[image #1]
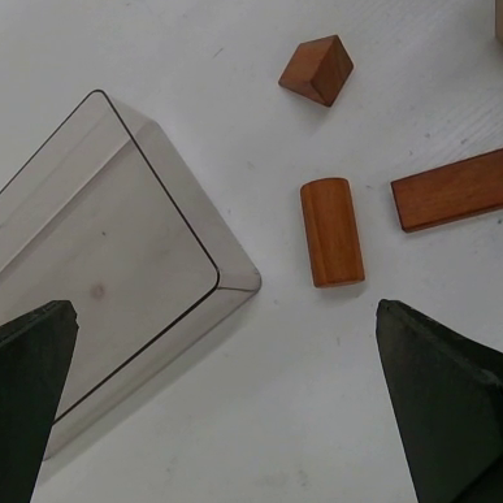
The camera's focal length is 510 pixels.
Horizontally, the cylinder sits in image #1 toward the right.
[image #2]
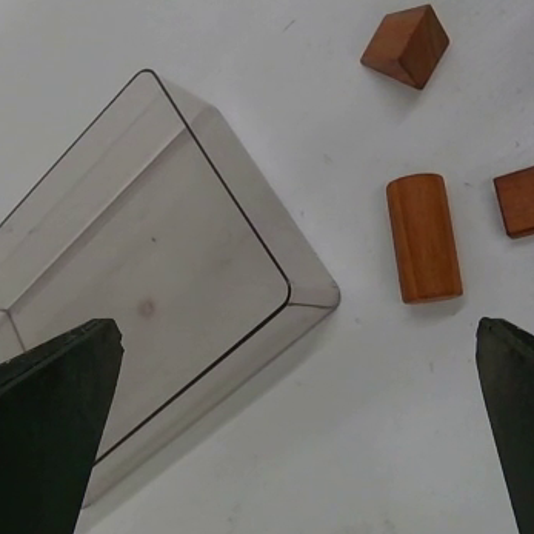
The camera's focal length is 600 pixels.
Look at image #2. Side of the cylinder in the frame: right.
